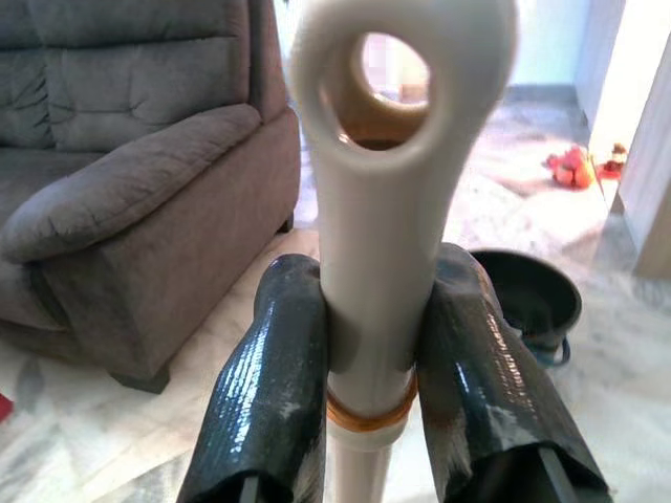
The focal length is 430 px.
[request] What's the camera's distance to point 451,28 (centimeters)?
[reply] approx. 6.4 cm
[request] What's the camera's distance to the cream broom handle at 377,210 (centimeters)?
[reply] approx. 6.3 cm
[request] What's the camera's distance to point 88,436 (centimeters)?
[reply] approx. 98.7 cm
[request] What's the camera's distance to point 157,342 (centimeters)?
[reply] approx. 96.6 cm
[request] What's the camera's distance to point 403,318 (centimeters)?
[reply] approx. 7.8 cm
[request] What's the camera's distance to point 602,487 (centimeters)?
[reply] approx. 6.4 cm
